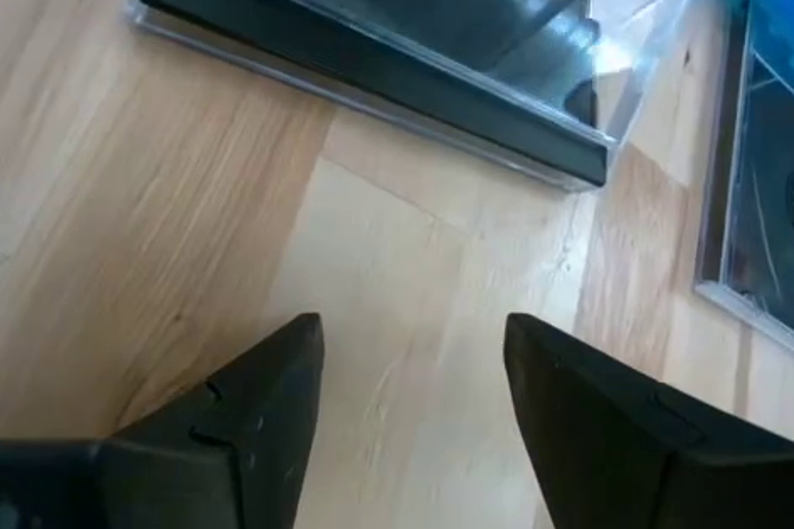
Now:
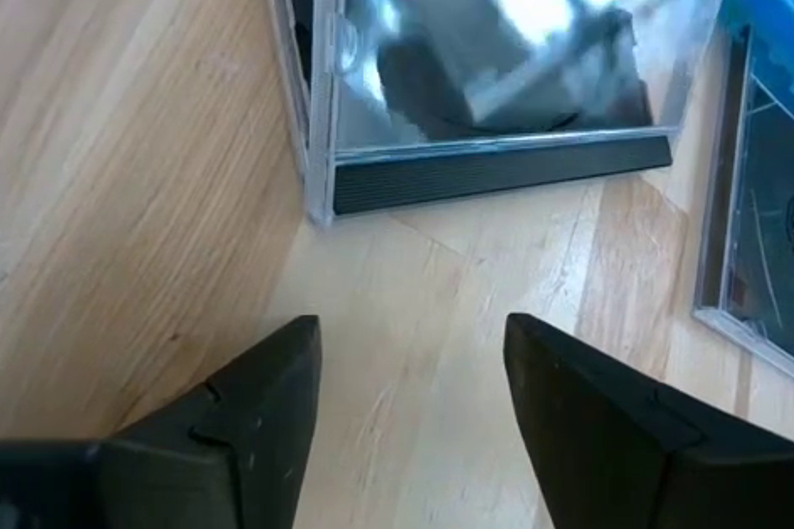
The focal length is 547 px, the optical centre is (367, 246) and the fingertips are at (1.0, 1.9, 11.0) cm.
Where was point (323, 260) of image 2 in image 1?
[326, 237]
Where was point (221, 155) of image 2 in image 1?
[220, 133]
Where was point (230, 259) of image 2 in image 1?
[232, 239]
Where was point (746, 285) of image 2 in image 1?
[746, 259]
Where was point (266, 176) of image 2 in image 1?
[267, 152]
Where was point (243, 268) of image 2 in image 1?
[245, 248]
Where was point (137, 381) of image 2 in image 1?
[141, 363]
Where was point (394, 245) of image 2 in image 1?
[396, 221]
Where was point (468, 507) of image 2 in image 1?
[473, 482]
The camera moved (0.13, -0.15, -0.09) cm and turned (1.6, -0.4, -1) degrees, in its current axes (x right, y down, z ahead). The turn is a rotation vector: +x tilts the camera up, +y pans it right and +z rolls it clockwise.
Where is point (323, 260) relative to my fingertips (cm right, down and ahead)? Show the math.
In image 1: (326, 237)
Lens distortion: small
With the camera's turn undone = (326, 237) rotated by (-1.6, 0.4, 1) degrees = (330, 252)
Shift in y = 252 − 260 = -8 px, too small to triangulate
Depth by eye ≈ 11.4 cm
Right of the camera = (x − centre x) × depth ÷ focal length = (323 − 367) × 11.4 ÷ 547 = -0.9 cm
Down from the camera = (y − centre y) × depth ÷ focal length = (260 − 246) × 11.4 ÷ 547 = 0.3 cm
Offset = (right, down, depth) − fingertips = (-0.9, 0.3, 11.4) − (1.0, 1.9, 11.0) = (-1.9, -1.6, 0.4) cm
Between the fingers? maybe
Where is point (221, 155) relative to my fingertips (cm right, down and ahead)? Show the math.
In image 1: (220, 133)
Lens distortion: small
With the camera's turn undone = (220, 133) rotated by (-1.6, 0.4, 1) degrees = (227, 147)
Shift in y = 147 − 155 = -8 px, too small to triangulate
Depth by eye ≈ 10.5 cm
Right of the camera = (x − centre x) × depth ÷ focal length = (221 − 367) × 10.5 ÷ 547 = -2.8 cm
Down from the camera = (y − centre y) × depth ÷ focal length = (155 − 246) × 10.5 ÷ 547 = -1.7 cm
Offset = (right, down, depth) − fingertips = (-2.8, -1.7, 10.5) − (1.0, 1.9, 11.0) = (-3.8, -3.6, -0.5) cm
Between the fingers? no
